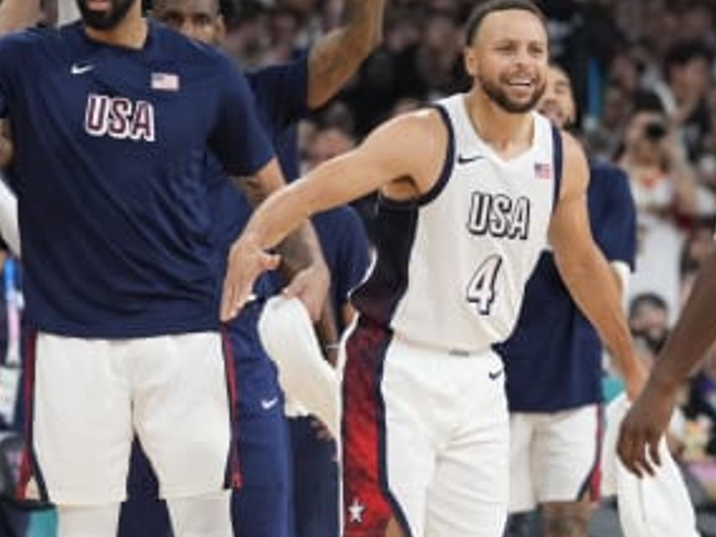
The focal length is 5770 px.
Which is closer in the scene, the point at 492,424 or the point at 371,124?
the point at 492,424

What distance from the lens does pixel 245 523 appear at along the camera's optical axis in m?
18.6

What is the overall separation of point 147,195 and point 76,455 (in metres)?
0.77

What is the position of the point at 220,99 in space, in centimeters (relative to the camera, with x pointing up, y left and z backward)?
(49, 40, -1673)

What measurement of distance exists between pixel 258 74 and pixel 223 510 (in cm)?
220

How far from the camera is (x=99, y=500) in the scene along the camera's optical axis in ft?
54.0

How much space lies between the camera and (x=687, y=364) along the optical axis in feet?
47.8

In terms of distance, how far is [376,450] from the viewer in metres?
16.2

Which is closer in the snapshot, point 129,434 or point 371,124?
point 129,434

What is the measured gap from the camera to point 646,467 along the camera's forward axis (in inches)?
583

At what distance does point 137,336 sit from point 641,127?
18427 millimetres

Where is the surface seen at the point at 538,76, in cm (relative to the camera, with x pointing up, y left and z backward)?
(55, -52, -1649)

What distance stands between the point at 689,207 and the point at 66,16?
1721 cm

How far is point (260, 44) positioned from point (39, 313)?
19.0 meters

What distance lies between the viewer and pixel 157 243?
16458mm

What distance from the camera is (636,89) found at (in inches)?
1485

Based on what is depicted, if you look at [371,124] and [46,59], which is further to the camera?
[371,124]

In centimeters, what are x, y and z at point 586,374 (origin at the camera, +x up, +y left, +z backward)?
(-40, -87, -2191)

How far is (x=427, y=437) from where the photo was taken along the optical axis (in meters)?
16.2

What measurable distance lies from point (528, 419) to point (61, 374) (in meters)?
5.65

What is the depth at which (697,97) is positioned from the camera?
38.9 metres
